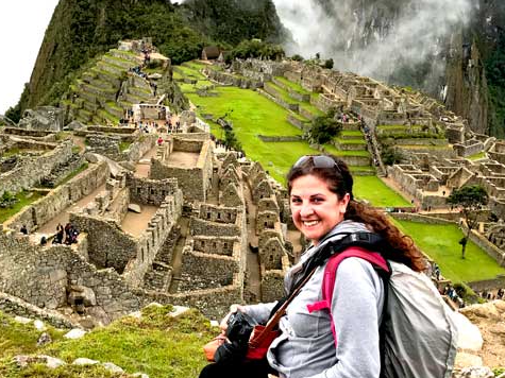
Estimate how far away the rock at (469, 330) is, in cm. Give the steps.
Endpoints: (459, 311), (466, 351)
Physical size ≈ 36.3 cm
Size in pixels = sqrt((466 - 459)^2 + (351 - 311)^2) = 41 px
Focal length ≈ 570 px
Depth = focal length * physical size / size in pixels = 570 * 36.3 / 41 = 504.7 cm
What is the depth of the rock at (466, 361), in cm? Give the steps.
Endpoints: (454, 361), (482, 361)
Physical size ≈ 24.0 cm
Size in pixels = 482 - 454 = 28 px
Depth = focal length * physical size / size in pixels = 570 * 24.0 / 28 = 488.6 cm
